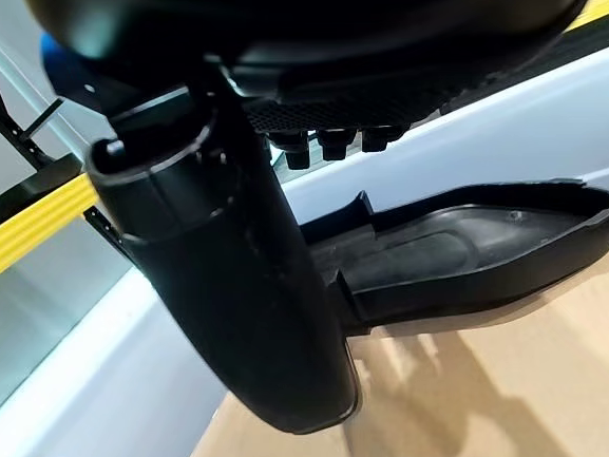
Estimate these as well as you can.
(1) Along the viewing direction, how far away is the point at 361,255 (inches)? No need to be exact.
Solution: around 12 in
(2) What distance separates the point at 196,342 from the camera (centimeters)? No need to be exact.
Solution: around 7 cm
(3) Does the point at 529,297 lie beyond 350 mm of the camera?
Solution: no
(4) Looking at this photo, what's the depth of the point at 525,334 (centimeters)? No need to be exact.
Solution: around 19 cm
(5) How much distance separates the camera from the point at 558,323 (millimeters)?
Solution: around 183 mm
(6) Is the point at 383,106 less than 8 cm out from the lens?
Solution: yes
